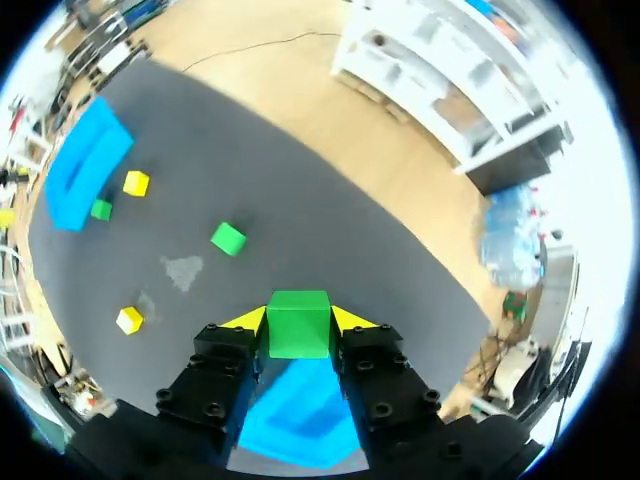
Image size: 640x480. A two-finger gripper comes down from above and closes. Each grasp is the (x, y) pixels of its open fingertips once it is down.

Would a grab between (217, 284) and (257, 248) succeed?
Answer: No

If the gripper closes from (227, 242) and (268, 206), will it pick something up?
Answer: No

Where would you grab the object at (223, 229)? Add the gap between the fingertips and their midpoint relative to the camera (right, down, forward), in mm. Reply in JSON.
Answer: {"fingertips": [[216, 228], [248, 251]], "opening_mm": 55, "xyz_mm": [-99, 8, 267]}

